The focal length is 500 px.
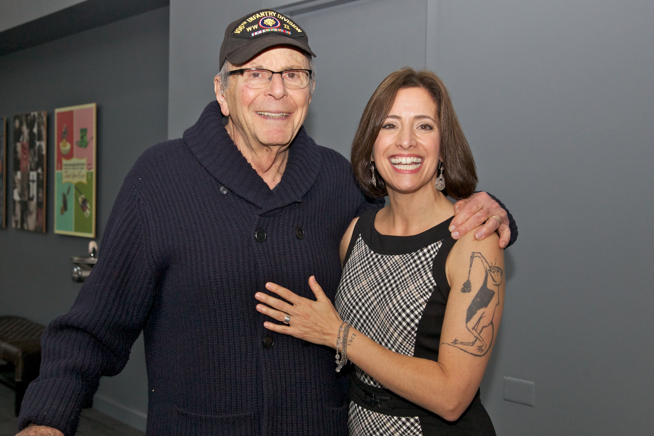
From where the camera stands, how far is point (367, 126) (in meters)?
1.49

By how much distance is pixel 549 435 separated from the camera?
1.95 meters

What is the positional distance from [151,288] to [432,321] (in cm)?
74

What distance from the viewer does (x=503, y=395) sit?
2072 millimetres

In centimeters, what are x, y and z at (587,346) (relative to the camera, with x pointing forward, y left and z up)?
(186, -96, -48)

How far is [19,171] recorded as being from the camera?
16.2 ft

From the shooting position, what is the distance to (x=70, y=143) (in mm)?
4340

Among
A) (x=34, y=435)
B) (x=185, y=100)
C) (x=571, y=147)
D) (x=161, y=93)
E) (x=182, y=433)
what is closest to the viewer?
(x=34, y=435)

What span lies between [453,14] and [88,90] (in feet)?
11.0

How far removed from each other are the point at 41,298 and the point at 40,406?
4182 millimetres

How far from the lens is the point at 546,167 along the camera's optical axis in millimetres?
1926

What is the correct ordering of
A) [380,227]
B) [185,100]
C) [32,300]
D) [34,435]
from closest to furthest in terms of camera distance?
[34,435], [380,227], [185,100], [32,300]

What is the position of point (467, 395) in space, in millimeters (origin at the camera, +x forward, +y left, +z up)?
(1209, -337, -427)

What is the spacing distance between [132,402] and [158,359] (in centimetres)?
290

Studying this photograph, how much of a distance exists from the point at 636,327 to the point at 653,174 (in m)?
0.53

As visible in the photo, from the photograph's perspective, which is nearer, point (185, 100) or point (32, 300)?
point (185, 100)

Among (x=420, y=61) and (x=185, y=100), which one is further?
(x=185, y=100)

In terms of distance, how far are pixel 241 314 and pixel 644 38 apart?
161cm

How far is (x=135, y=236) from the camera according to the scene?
1.31 m

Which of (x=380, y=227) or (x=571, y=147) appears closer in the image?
(x=380, y=227)

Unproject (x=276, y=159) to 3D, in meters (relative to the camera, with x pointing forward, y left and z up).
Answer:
(1.52, 0.15, 0.18)

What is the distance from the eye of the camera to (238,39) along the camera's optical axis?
4.49ft

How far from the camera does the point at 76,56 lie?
14.4 feet
